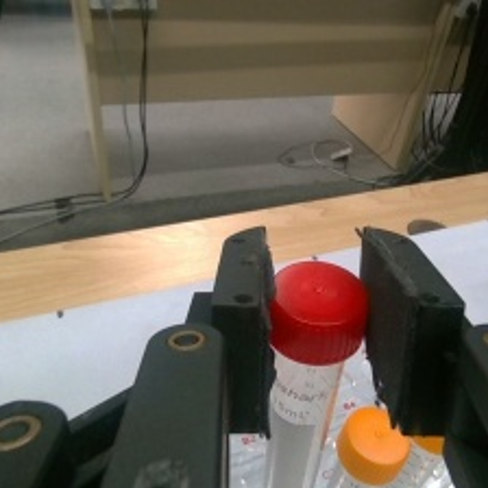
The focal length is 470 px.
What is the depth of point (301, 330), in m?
0.09
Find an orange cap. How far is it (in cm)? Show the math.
Location: (373, 447)
Edges: (343, 432), (403, 462)
Apparent size = √((403 − 343)² + (462 − 432)²) = 67 px
Actual size ≈ 1.9 cm
Depth = focal length × actual size / apparent size = 470 × 1.9 / 67 = 13.3 cm
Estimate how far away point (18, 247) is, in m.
1.39
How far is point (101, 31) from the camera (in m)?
1.25
